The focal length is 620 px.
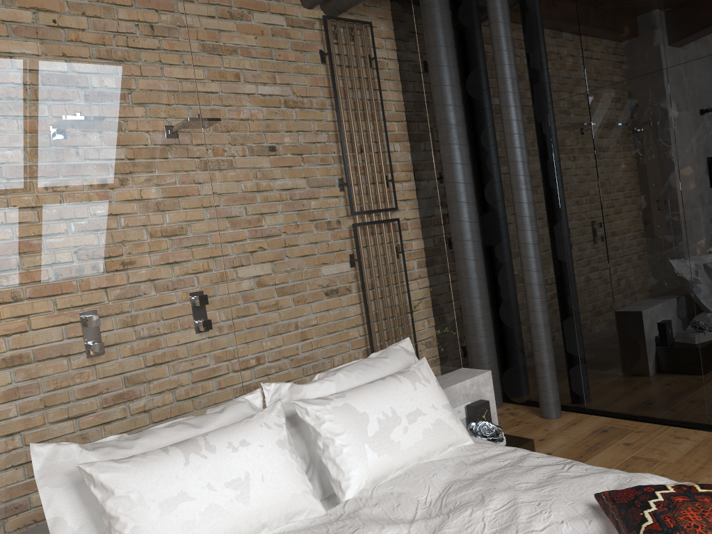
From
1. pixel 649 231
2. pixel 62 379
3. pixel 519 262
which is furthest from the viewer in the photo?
pixel 519 262

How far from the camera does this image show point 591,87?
3688mm

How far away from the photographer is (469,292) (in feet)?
14.1

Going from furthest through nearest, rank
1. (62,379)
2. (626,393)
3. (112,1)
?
1. (626,393)
2. (112,1)
3. (62,379)

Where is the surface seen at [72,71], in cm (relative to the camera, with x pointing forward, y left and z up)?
(231, 106, 73)

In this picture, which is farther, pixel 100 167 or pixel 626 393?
pixel 626 393

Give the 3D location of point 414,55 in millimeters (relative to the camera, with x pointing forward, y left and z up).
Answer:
(3479, -331, 1194)

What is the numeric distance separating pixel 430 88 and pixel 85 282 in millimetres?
3155

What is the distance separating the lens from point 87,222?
2315 millimetres

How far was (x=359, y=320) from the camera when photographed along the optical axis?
312 centimetres

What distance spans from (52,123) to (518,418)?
3.21 m

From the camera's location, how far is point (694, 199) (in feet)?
10.9

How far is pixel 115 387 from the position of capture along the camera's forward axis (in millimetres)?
2349

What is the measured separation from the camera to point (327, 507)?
229 cm

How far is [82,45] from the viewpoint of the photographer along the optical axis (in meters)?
2.34

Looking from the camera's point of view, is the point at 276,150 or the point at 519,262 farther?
the point at 519,262

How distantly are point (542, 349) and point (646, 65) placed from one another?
1.77m

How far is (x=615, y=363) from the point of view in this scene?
3.82m

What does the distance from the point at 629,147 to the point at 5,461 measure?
3417 mm

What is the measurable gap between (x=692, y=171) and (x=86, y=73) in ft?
9.87

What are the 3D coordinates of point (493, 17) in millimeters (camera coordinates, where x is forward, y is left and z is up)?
(3848, -857, 1556)

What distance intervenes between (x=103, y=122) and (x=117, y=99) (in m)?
0.11

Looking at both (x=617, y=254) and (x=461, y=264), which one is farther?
(x=461, y=264)
